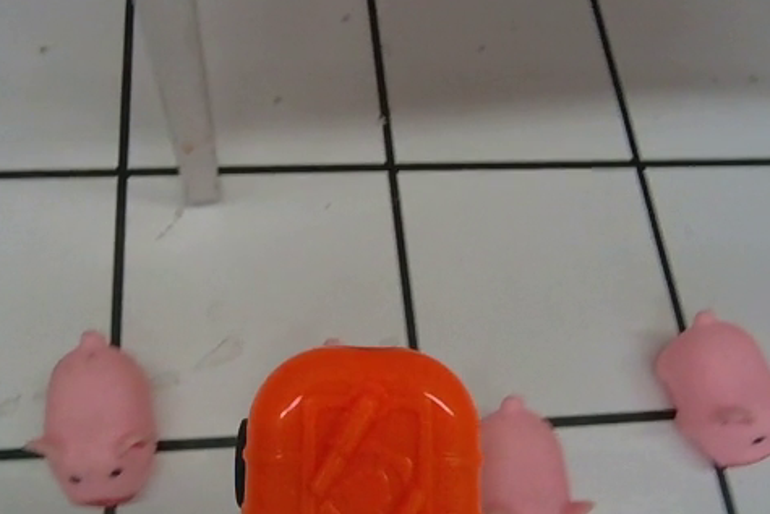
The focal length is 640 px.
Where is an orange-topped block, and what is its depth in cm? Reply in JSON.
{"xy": [362, 436], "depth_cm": 7.0}
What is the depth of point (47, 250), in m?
0.221
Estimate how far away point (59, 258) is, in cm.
22.0
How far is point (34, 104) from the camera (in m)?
0.240
